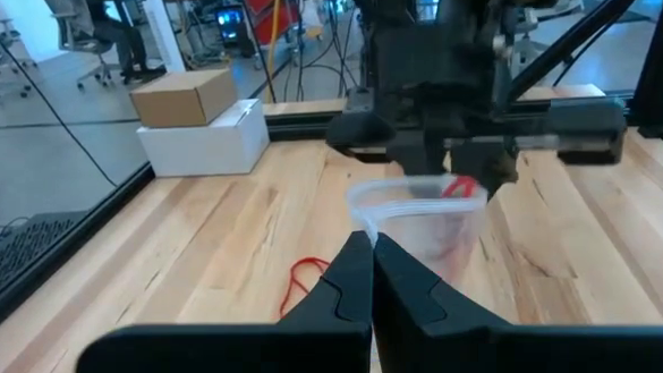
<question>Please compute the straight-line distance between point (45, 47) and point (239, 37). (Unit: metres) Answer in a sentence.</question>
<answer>The 3D distance between point (45, 47) and point (239, 37) comes to 2.175 metres.</answer>
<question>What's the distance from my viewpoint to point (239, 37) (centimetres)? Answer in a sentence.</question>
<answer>The distance from the camera to point (239, 37) is 390.4 centimetres.</answer>
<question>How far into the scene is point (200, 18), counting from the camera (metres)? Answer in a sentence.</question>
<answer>Relative to the camera, point (200, 18) sits at a depth of 3.971 metres.</answer>
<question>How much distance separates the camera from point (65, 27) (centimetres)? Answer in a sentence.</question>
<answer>The estimated depth of point (65, 27) from the camera is 357.5 centimetres.</answer>
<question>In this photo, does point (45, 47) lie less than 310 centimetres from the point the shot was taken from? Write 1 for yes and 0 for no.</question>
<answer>0</answer>
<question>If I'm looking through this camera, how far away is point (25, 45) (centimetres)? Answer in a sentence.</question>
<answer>From where the picture was taken, point (25, 45) is about 400.0 centimetres away.</answer>
